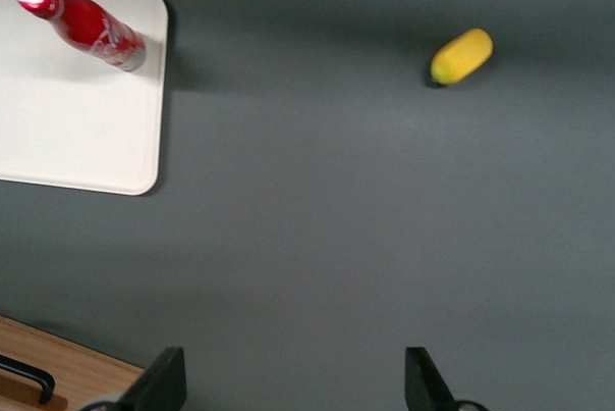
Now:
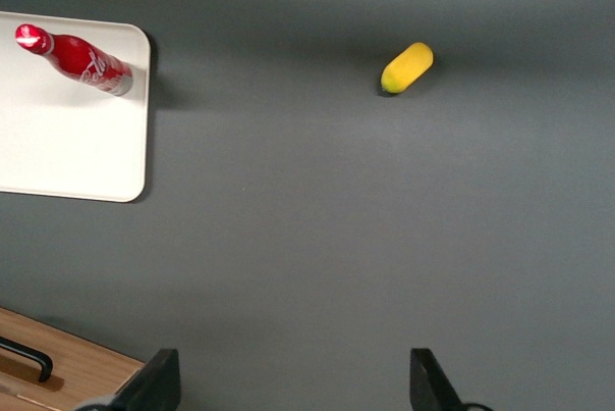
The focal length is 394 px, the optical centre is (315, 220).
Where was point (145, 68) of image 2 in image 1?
[161, 41]
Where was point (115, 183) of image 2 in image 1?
[124, 172]
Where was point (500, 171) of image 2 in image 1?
[550, 175]
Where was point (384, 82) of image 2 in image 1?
[435, 71]
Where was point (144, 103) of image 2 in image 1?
[159, 82]
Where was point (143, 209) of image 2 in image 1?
[155, 203]
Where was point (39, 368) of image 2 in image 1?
[39, 388]
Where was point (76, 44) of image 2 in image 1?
[88, 8]
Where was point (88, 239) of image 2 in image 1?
[90, 235]
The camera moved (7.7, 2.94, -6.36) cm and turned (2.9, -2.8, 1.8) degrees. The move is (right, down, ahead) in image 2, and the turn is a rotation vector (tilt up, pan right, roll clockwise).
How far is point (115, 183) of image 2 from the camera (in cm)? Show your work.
Match in image 1: (124, 172)
Lens distortion: small
With the camera's turn undone = (124, 172) rotated by (-2.9, 2.8, -1.8) degrees = (147, 199)
Shift in x = 147 - 115 = 32 px
Pixels from centre = 147 - 315 = -168 px
Depth = (focal length × move right - pixels from centre × move ahead) / shift = (394 × 7.7 - (-168) × (-6.36)) / 32 = (3033.8 - 1068.48) / 32 = 1965.32 / 32 = 61.4 cm
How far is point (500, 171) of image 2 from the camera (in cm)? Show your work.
Match in image 1: (550, 175)
Lens distortion: small
With the camera's turn undone = (550, 175) rotated by (-2.9, 2.8, -1.8) degrees = (574, 186)
Shift in x = 574 - 500 = 74 px
Pixels from centre = 574 - 315 = 259 px
Depth = (focal length × move right - pixels from centre × move ahead) / shift = (394 × 7.7 - 259 × (-6.36)) / 74 = (3033.8 - (-1647.24)) / 74 = 4681.04 / 74 = 63.3 cm
